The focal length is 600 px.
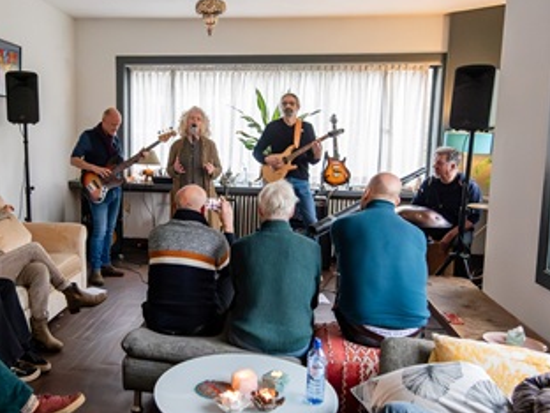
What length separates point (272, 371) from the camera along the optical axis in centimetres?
234

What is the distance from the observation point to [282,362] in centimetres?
244

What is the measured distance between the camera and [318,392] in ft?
7.14

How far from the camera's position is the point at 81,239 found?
4525 millimetres

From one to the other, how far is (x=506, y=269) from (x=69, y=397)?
2324 millimetres

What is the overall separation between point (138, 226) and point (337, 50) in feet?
9.60

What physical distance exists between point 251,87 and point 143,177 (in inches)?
62.6

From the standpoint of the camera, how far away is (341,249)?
2.76 meters

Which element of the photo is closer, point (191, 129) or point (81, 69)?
point (191, 129)

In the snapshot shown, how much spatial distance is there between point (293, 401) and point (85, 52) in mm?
5765

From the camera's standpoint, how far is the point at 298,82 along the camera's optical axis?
22.7ft

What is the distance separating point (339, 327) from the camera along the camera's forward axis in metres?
2.89

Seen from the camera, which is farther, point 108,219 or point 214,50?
point 214,50

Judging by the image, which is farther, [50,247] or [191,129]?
[191,129]

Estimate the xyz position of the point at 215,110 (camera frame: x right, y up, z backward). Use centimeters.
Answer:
(-70, 109, -691)

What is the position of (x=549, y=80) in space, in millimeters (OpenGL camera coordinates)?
(1203, 556, -2950)

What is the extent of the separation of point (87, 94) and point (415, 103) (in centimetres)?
368

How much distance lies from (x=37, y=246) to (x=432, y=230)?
3112 mm

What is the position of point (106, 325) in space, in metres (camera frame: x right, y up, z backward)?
(-1.20, -0.84, -4.07)

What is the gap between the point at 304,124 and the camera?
5735mm

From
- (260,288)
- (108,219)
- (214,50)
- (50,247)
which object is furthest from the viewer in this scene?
(214,50)

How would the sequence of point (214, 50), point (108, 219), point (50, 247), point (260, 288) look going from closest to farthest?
point (260, 288) < point (50, 247) < point (108, 219) < point (214, 50)

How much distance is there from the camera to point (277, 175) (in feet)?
18.4
